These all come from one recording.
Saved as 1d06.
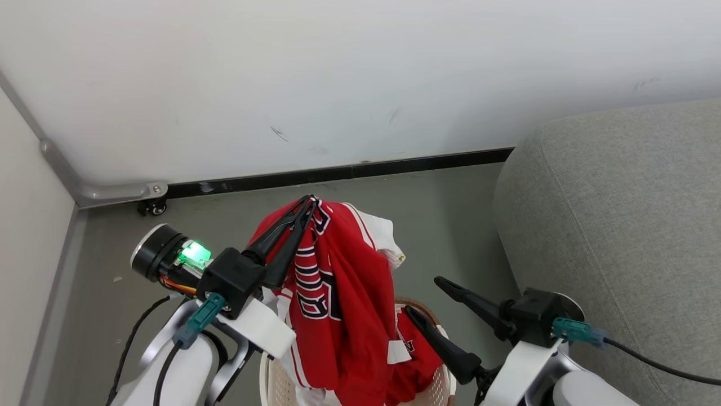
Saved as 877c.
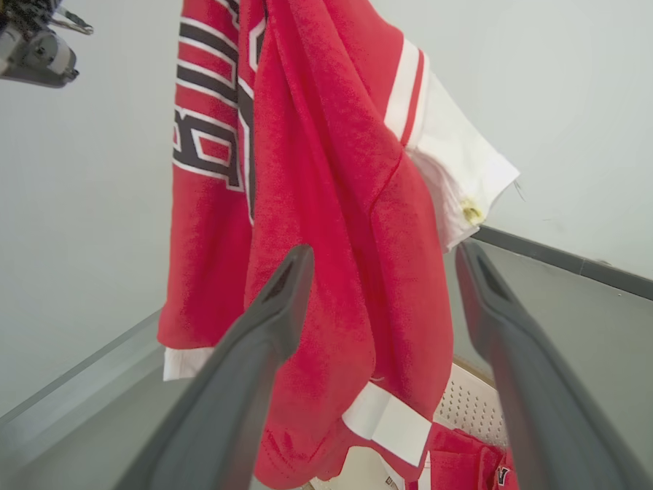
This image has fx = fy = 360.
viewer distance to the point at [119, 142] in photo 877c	637 millimeters
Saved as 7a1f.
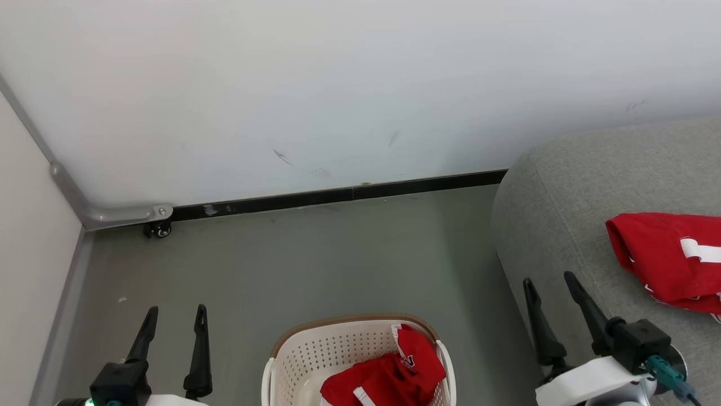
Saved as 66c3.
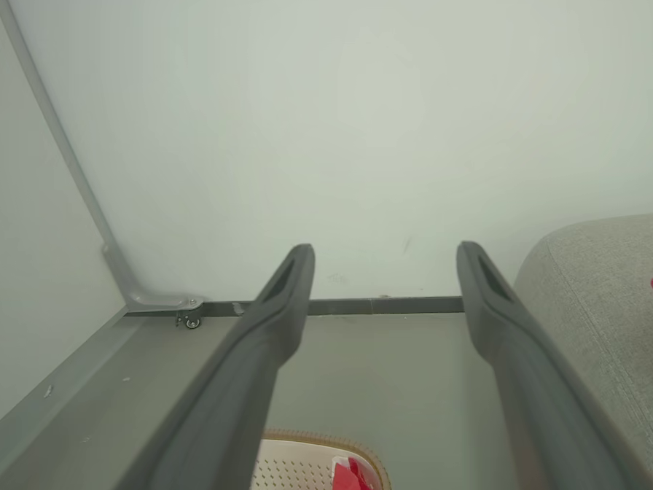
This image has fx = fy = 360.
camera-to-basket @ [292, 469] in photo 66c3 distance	518 millimeters
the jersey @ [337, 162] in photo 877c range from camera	146 millimeters
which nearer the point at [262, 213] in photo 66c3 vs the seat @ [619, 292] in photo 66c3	The seat @ [619, 292] in photo 66c3
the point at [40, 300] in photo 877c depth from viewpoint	648 millimeters
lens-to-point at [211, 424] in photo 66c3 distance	64 millimeters
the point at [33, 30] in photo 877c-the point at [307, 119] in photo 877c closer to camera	The point at [307, 119] in photo 877c
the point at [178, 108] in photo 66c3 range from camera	811 millimeters
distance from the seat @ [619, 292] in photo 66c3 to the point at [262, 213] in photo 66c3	709 millimeters
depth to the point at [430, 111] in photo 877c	154 millimeters
